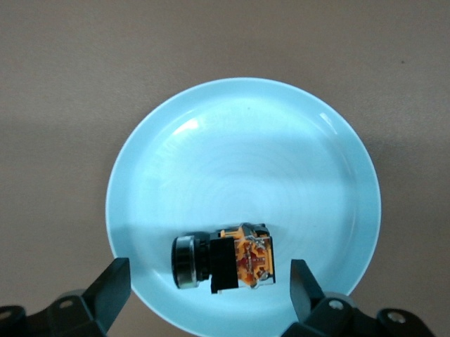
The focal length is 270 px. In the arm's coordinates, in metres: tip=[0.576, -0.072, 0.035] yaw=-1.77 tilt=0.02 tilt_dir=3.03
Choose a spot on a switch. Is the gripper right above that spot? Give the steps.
Switch: pixel (223, 261)
Spot straight below the gripper: (211, 263)
Error right in the picture ≈ 0.008 m
Error up in the picture ≈ 0.001 m
Picture right, in the arm's axes = (cos(yaw), sin(yaw)) = (cos(-1.77), sin(-1.77)) = (-0.198, -0.980)
Picture up, in the arm's axes = (-sin(yaw), cos(yaw)) = (0.980, -0.198)
Move = error right * picture right + error up * picture up = 0.008 * (-0.198, -0.980) + 0.001 * (0.980, -0.198) = (-0.001, -0.008) m
Target = tip + move = (0.576, -0.072) + (-0.001, -0.008) = (0.575, -0.080) m
Length of the move = sqrt((-0.001)^2 + (-0.008)^2) = 0.008 m
Lined up (within 0.02 m)? 0.008 < 0.02, so yes
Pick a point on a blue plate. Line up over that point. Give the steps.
Blue plate: pixel (247, 140)
Spot straight below the gripper: (211, 263)
Error right in the picture ≈ 0.026 m
Error up in the picture ≈ 0.080 m
Picture right, in the arm's axes = (cos(yaw), sin(yaw)) = (cos(-1.77), sin(-1.77)) = (-0.198, -0.980)
Picture up, in the arm's axes = (-sin(yaw), cos(yaw)) = (0.980, -0.198)
Move = error right * picture right + error up * picture up = 0.026 * (-0.198, -0.980) + 0.080 * (0.980, -0.198) = (0.073, -0.041) m
Target = tip + move = (0.576, -0.072) + (0.073, -0.041) = (0.649, -0.113) m
Length of the move = sqrt(0.073^2 + (-0.041)^2) = 0.084 m
Lined up already (within 0.02 m)? 0.084 >= 0.02, so no
